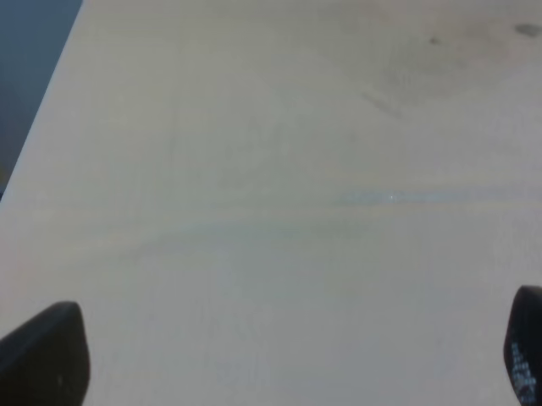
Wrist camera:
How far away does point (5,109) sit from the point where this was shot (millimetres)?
1026 millimetres
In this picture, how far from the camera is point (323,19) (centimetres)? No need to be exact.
55 centimetres
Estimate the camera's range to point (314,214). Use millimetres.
413 millimetres
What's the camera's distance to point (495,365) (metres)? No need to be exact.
0.33 metres
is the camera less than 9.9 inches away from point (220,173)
no
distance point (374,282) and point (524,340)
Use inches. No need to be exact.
10 inches
